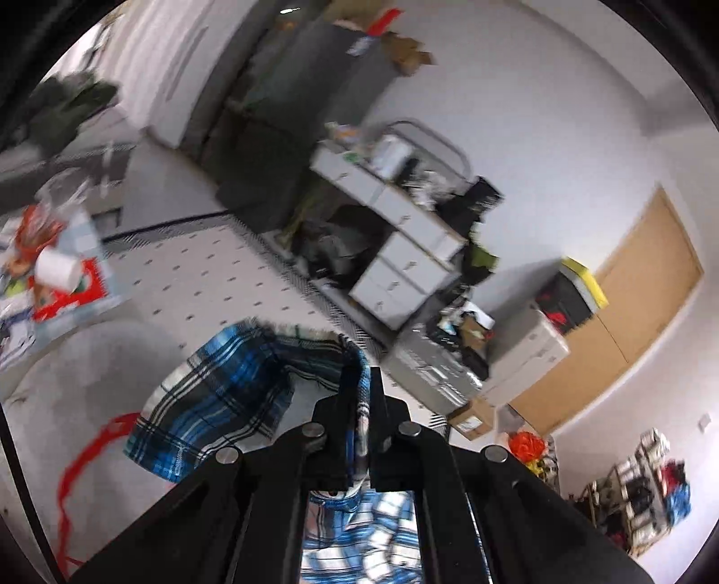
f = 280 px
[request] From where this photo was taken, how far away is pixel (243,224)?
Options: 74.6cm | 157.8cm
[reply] 157.8cm
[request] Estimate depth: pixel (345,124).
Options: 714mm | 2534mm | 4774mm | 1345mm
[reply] 1345mm
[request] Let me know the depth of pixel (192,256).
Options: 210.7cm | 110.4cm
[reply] 110.4cm
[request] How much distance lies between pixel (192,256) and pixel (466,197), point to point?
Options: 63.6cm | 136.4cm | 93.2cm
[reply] 136.4cm
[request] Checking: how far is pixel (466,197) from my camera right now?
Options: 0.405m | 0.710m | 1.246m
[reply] 1.246m
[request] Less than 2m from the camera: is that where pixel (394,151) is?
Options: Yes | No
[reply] Yes
